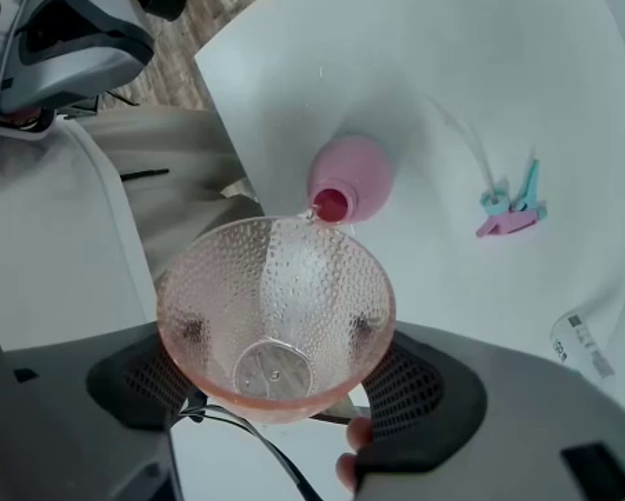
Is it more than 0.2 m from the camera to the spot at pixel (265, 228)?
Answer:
No.
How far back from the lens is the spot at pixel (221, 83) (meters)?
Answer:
0.222 m.
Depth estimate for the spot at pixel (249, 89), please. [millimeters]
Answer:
220 mm.
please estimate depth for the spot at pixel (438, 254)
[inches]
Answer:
10.3 in.
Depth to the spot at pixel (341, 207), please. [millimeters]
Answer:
120 mm.
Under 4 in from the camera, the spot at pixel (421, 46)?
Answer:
No.
